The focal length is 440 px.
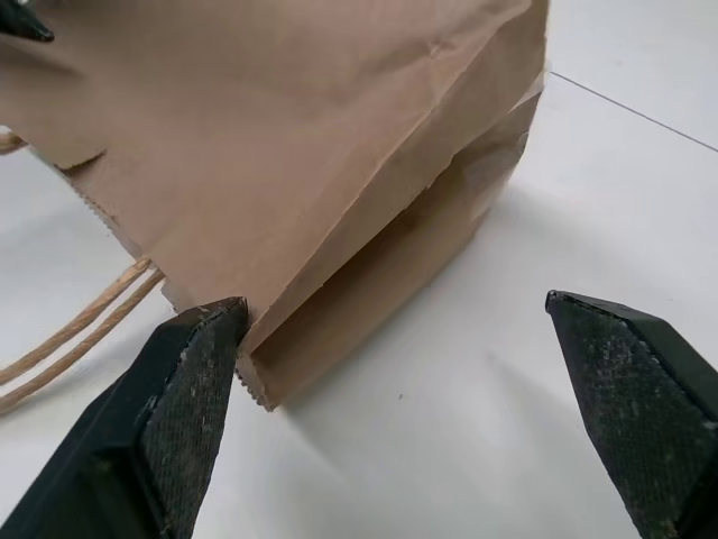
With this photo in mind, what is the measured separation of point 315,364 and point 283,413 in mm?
20

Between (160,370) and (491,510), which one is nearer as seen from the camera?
(160,370)

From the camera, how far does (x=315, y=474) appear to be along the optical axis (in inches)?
5.18

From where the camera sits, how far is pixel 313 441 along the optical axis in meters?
0.14

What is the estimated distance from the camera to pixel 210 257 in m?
0.12

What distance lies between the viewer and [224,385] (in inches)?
3.46

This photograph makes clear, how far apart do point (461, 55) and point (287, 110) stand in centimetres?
5.3

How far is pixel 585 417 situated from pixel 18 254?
210 millimetres

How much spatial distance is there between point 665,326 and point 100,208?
0.458ft

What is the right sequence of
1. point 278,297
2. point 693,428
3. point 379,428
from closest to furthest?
point 693,428 → point 278,297 → point 379,428

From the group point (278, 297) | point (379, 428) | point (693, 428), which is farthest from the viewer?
point (379, 428)

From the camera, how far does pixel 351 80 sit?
0.12m

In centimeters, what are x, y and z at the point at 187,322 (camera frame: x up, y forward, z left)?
(-1.0, 7.9, 3.0)

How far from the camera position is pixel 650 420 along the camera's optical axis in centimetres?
6.9

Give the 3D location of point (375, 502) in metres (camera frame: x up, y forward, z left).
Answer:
(-0.069, 0.130, -0.006)

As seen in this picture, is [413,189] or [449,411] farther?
[449,411]

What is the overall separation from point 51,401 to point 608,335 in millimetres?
170

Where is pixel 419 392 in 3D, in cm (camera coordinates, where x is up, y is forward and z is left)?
(-4.1, 14.7, -2.2)

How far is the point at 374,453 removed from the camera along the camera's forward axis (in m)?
0.14

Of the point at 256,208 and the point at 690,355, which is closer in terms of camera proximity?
the point at 690,355

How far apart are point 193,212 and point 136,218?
1.6cm

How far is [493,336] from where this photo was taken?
6.15 inches

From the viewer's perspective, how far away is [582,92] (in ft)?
0.80
